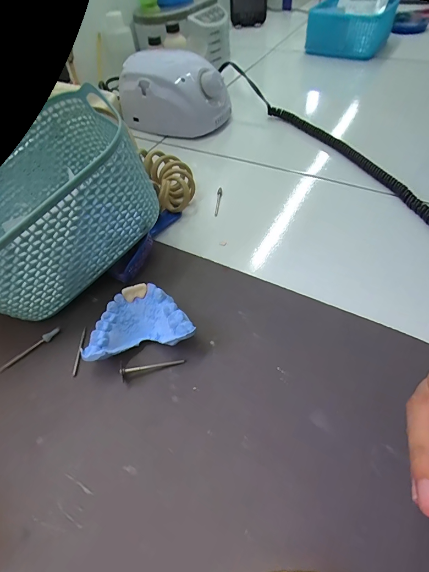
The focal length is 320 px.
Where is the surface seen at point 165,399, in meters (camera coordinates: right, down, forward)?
(-0.033, 0.076, 0.213)

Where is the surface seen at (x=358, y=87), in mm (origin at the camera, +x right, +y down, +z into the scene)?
(273, -378, 605)

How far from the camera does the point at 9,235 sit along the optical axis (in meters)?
0.189

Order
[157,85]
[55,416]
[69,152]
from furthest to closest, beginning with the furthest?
[157,85] → [69,152] → [55,416]

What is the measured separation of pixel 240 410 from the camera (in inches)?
8.06

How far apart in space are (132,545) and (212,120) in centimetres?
44.6

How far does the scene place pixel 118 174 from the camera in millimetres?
213

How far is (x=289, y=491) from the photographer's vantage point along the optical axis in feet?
0.578

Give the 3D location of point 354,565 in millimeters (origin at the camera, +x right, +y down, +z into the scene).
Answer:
(68, 136, 155)

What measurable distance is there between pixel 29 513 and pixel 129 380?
8.7 cm

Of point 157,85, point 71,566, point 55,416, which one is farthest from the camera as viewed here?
point 157,85

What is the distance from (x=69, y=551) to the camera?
166mm

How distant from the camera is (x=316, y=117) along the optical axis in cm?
81.0

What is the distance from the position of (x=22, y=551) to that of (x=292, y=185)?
1.259 ft

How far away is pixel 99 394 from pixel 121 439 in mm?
36

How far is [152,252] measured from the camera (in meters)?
0.300

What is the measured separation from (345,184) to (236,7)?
615mm

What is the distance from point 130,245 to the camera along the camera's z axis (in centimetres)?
25.9

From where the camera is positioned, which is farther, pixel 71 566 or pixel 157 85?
pixel 157 85

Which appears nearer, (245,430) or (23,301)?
(245,430)

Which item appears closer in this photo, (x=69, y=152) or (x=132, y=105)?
(x=69, y=152)

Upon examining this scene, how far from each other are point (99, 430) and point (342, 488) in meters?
0.148

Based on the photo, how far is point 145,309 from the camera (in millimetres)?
244
